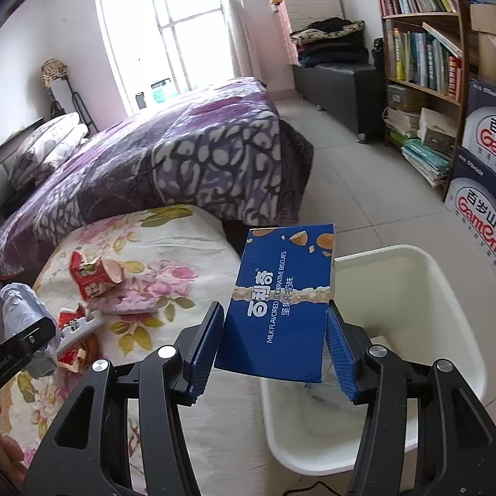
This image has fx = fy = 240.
Ignore everything else; how wide is the blue biscuit box? roughly 0.050 metres
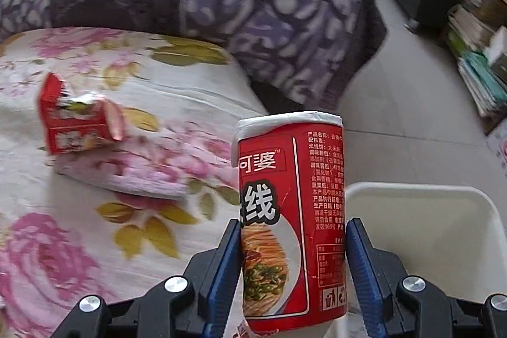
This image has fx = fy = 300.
Ignore everything else; how wide is the red noodle cup? roughly 0.039 metres
